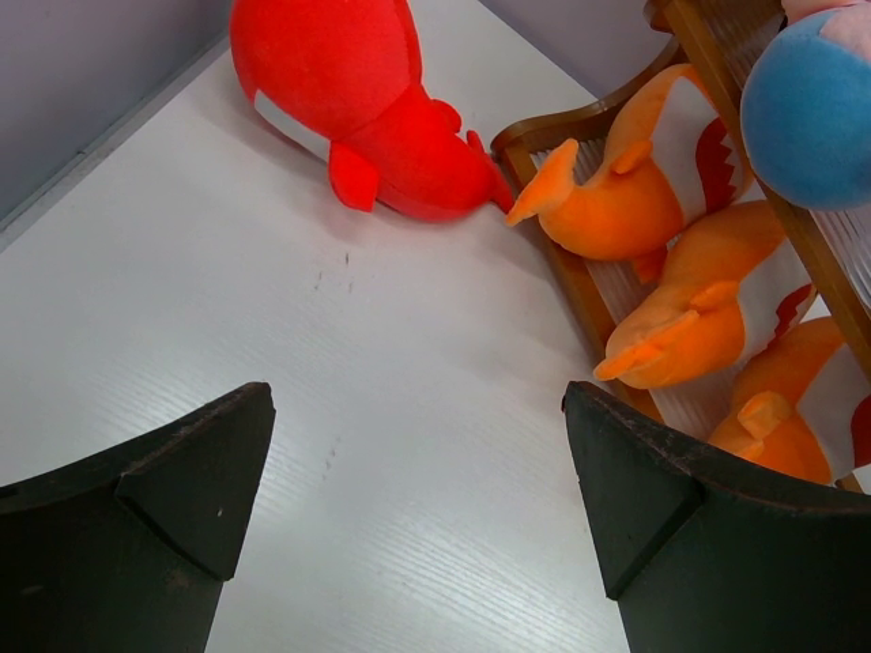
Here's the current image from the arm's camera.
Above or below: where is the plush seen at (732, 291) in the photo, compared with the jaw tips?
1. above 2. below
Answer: 1
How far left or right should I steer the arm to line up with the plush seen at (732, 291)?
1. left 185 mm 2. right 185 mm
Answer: 2
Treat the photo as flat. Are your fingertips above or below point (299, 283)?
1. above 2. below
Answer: 2
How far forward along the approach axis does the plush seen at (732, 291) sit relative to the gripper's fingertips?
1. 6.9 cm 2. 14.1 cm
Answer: 2
